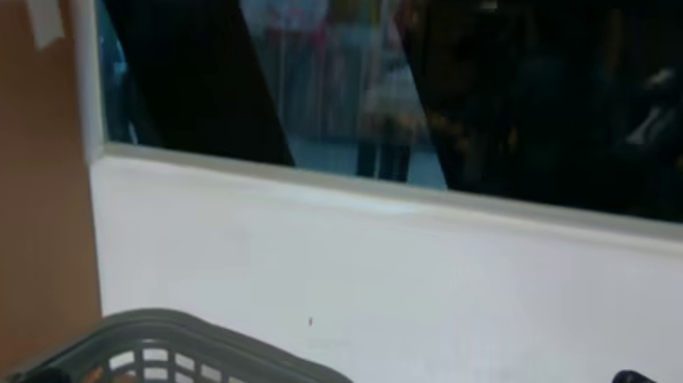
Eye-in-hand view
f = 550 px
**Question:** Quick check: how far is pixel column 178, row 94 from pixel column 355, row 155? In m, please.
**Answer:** ~0.252 m

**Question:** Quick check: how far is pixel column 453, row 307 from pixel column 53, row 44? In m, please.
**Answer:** ~0.600 m

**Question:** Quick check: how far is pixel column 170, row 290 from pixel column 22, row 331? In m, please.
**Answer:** ~0.199 m

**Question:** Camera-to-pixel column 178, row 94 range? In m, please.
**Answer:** ~0.739 m

